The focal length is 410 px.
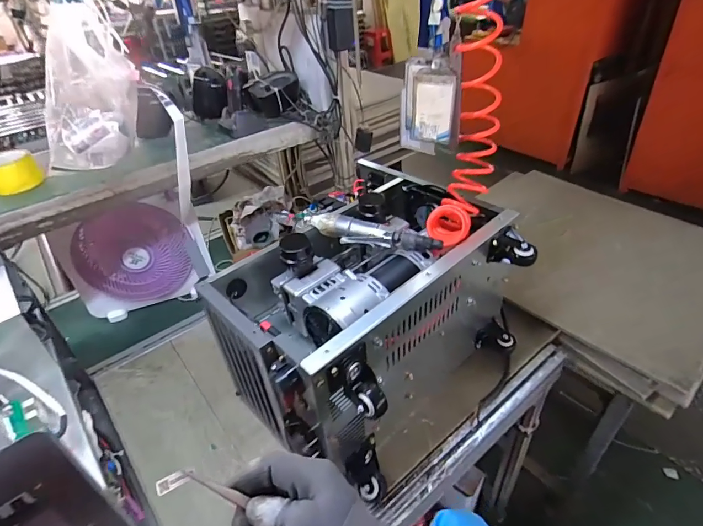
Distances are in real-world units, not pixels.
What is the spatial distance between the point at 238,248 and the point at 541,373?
88.0cm

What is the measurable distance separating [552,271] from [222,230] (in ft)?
3.684

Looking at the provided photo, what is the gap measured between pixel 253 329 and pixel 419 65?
1.653 ft

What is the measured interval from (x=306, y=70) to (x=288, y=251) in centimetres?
58.5

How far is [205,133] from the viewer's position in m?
1.050

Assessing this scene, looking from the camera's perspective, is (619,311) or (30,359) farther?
(619,311)

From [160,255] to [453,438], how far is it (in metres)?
0.820

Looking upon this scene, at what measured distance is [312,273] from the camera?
737 mm

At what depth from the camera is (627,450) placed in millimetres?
1545

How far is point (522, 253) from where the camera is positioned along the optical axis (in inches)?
29.11

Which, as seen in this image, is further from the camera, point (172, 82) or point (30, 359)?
point (172, 82)

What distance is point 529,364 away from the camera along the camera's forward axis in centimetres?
89.9

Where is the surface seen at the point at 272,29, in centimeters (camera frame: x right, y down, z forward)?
(-20.5, -60.9, 106.8)

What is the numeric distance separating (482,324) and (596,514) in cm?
113.0

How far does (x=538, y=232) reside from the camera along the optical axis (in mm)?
1389

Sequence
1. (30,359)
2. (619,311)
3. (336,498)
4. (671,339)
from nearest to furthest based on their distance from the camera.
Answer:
(336,498)
(30,359)
(671,339)
(619,311)

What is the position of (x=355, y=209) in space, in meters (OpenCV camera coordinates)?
(0.007, -0.108, 0.826)

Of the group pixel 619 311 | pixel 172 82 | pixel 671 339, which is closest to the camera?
pixel 671 339

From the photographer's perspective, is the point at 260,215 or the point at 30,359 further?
the point at 260,215

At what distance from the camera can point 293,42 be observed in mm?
1043

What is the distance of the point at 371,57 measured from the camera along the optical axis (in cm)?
109.1

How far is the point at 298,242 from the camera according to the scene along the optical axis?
70.6 cm

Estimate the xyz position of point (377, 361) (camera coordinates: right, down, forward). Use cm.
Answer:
(3.8, 14.8, 61.7)
